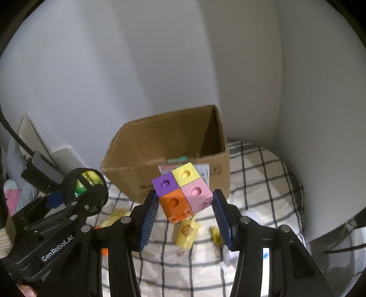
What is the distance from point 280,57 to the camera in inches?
8.29

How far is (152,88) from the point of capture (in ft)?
1.071

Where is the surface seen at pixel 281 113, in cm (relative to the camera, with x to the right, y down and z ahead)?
(27.3, -12.0, 31.4)

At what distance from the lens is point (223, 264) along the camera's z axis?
18.7 centimetres

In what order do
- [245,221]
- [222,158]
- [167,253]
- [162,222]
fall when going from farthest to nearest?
1. [162,222]
2. [167,253]
3. [222,158]
4. [245,221]

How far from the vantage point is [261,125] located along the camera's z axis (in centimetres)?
36.4

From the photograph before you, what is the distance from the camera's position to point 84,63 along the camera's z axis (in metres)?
0.257

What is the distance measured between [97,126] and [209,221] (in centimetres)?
47.1

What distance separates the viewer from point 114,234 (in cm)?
6.0

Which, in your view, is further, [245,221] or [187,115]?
[187,115]

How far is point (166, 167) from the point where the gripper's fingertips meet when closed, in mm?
83

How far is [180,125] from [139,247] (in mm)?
279

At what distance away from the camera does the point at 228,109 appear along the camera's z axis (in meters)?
0.348

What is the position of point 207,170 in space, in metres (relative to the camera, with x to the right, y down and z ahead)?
(0.033, 0.022, 0.204)

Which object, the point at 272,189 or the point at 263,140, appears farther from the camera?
the point at 263,140

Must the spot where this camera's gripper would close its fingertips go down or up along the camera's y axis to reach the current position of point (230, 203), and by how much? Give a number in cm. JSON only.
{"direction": "down", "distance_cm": 6.4}

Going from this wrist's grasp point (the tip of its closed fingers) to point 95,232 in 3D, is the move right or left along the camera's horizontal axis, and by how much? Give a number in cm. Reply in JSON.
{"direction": "left", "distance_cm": 5.6}

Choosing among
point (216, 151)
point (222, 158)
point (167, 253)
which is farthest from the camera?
point (216, 151)

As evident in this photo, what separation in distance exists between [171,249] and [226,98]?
0.372 m

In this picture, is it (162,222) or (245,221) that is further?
(162,222)

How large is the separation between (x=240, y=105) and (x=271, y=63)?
0.487 ft

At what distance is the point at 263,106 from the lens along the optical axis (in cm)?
32.1

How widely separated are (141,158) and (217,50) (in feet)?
1.107

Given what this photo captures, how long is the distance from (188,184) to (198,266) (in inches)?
7.87

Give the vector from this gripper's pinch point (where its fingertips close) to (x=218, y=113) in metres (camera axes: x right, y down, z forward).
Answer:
(0.061, -0.116, 0.117)

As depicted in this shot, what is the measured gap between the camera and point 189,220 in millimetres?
236

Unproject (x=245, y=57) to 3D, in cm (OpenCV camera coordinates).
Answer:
(13.9, -22.6, 23.8)
